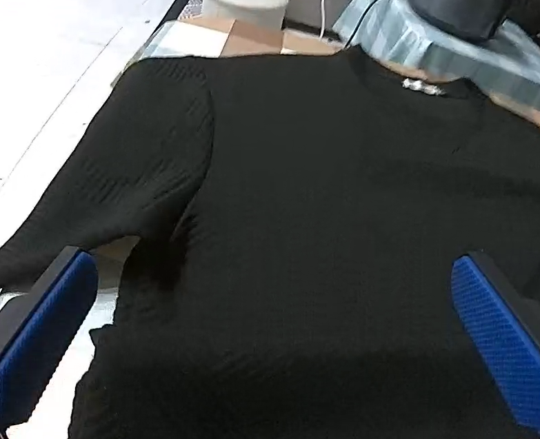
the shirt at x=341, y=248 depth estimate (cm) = 41
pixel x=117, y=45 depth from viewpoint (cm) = 146
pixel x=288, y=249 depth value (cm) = 39
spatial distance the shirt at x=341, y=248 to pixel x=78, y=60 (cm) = 133
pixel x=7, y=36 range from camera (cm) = 131
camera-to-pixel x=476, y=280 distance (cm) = 11
